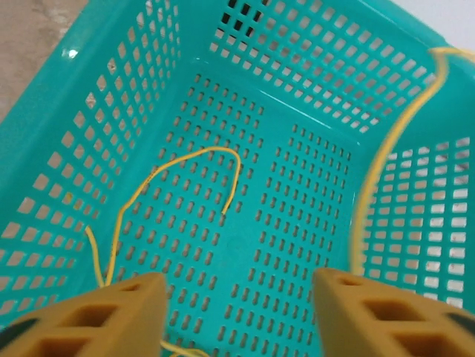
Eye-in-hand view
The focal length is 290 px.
**sideways offset the teal basket @ (96,97) vs gripper
Measure in cm. If it isn't there, say "None".**
left by 6.7 centimeters

